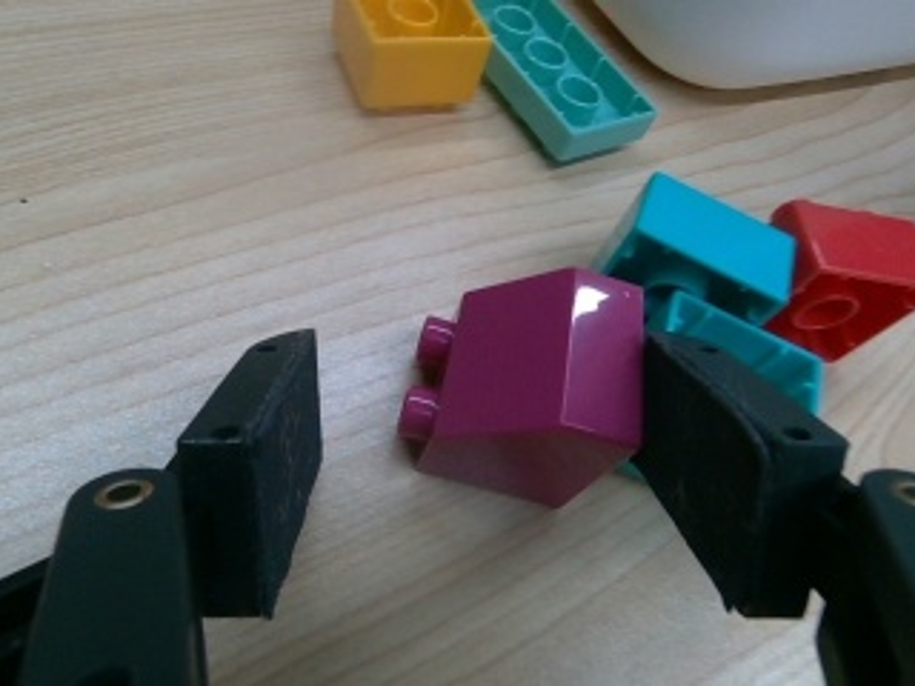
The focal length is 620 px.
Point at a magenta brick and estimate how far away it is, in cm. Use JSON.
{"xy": [536, 384], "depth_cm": 8.6}
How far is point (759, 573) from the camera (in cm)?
6.9
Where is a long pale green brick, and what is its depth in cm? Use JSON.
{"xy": [561, 78], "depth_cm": 16.8}
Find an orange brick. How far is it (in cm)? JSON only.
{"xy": [410, 50], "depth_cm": 14.6}
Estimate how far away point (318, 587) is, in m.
0.10
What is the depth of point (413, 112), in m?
0.17
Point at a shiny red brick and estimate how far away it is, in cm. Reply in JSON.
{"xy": [856, 270], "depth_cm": 12.4}
